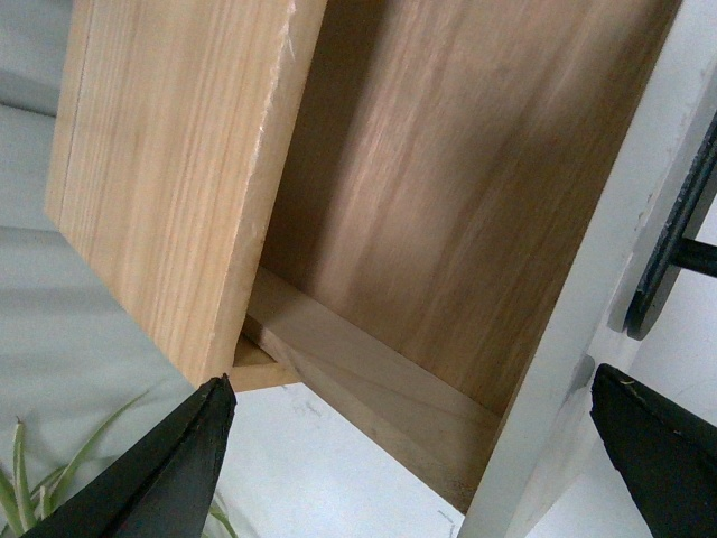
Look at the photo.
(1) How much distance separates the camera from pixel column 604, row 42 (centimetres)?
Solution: about 14.8 cm
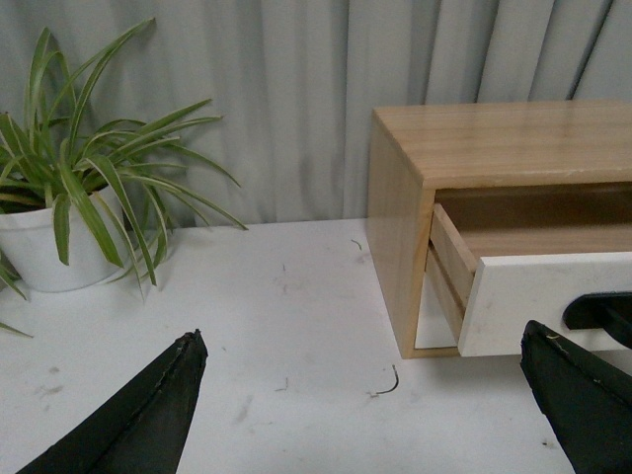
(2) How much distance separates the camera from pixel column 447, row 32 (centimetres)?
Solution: about 51.9 cm
